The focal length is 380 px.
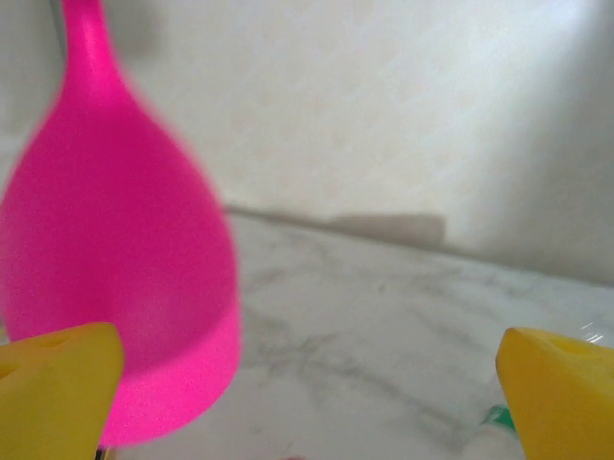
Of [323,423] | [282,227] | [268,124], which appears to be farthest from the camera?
[282,227]

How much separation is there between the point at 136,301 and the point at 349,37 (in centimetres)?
37.7

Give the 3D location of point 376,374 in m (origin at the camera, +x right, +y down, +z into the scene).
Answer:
(0.062, 0.129, 0.330)

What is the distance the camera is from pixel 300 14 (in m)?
0.391

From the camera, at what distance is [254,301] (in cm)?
38.7

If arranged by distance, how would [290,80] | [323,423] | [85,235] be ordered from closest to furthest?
1. [85,235]
2. [323,423]
3. [290,80]

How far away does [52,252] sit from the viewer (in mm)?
100

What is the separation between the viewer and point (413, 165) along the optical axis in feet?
1.512

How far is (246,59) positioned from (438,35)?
209mm

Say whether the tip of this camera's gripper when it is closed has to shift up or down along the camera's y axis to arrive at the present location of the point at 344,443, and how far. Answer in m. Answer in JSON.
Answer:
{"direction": "down", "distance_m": 0.130}

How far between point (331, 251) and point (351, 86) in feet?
0.645

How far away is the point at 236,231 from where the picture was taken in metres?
0.485

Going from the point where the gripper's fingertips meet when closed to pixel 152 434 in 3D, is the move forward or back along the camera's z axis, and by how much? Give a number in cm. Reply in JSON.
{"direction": "forward", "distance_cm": 3.3}

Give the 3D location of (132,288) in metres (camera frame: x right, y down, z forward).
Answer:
(-0.049, 0.017, 0.105)

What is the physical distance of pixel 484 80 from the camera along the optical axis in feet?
1.295

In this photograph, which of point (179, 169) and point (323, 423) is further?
point (323, 423)

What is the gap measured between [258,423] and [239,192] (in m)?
0.319

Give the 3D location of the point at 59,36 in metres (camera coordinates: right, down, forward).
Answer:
(-0.272, -0.212, 0.412)

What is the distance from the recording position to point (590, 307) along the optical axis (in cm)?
43.9

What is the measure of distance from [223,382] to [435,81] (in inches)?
14.96

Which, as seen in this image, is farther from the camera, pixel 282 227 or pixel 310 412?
pixel 282 227

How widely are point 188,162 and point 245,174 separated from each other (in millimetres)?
395

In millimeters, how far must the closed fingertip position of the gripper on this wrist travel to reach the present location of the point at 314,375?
247

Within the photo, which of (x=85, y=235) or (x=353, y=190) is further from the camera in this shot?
(x=353, y=190)

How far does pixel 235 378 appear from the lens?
311 millimetres

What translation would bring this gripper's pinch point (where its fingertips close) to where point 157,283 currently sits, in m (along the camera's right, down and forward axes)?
(-0.044, -0.014, 0.013)

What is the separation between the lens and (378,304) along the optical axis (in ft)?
1.322
